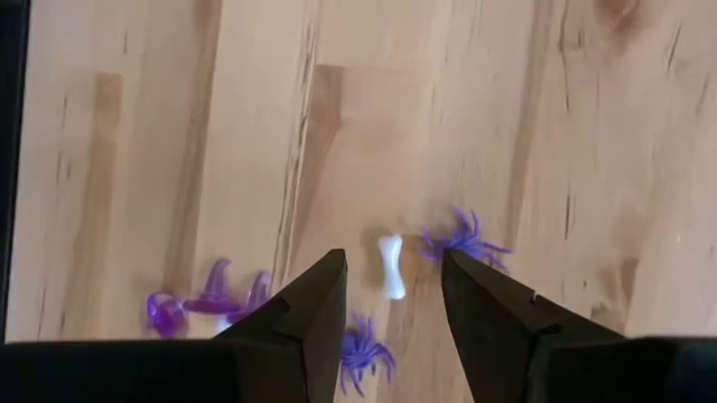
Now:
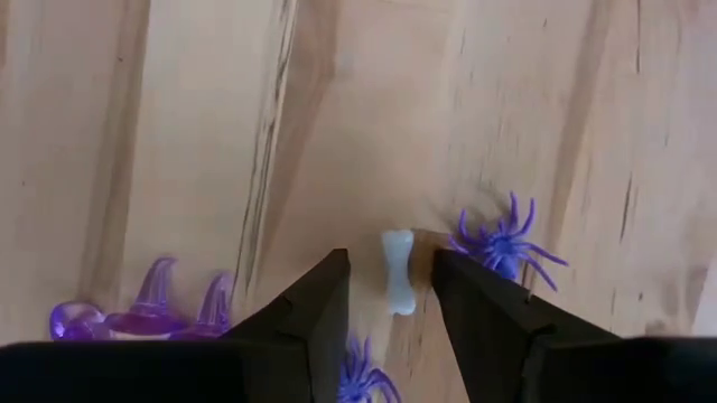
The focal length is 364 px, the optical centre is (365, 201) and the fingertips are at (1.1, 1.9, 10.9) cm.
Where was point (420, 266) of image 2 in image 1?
[407, 262]
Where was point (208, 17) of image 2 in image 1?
[252, 89]
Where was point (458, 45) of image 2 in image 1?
[431, 97]
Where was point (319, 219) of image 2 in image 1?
[332, 229]
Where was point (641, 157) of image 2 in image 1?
[576, 174]
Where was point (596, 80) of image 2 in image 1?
[536, 117]
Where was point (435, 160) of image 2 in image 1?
[417, 182]
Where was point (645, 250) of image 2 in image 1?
[586, 246]
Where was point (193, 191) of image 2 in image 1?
[242, 212]
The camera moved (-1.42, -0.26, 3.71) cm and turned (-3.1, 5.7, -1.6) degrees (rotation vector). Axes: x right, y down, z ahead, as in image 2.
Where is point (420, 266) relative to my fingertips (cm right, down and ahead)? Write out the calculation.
Same point in image 1: (407, 262)
Lens distortion: small
With the camera's turn undone = (407, 262) rotated by (3.1, -5.7, 1.6) degrees = (369, 242)
Shift in x = 369 - 420 = -51 px
Pixels from centre = 369 - 365 = 4 px
Depth = (focal length * move right - pixels from centre * move ahead) / shift = (364 * (-1.42) - 4 * 3.71) / (-51) = (-516.88 - 14.84) / (-51) = -531.72 / (-51) = 10.4 cm
Right of the camera = (x - centre x) * depth / focal length = (420 - 365) * 10.4 / 364 = 1.6 cm
Down from the camera = (y - centre y) * depth / focal length = (266 - 201) * 10.4 / 364 = 1.9 cm
From the fingertips = (right, down, depth) - fingertips = (1.6, 1.9, 10.4) - (1.1, 1.9, 10.9) = (0.5, 0.0, -0.5) cm
If I closed now, would that point be between the fingertips? yes
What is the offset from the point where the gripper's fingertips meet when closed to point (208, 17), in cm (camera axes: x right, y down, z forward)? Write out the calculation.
Same point in image 1: (252, 89)
Lens distortion: too large to triangulate
Depth ≈ 10.5 cm
Right of the camera = (x - centre x) * depth / focal length = (208 - 365) * 10.5 / 364 = -4.5 cm
Down from the camera = (y - centre y) * depth / focal length = (17 - 201) * 10.5 / 364 = -5.3 cm
From the fingertips = (right, down, depth) - fingertips = (-4.5, -5.3, 10.5) - (1.1, 1.9, 10.9) = (-5.6, -7.2, -0.4) cm
If I closed now, would that point be between the fingertips? no
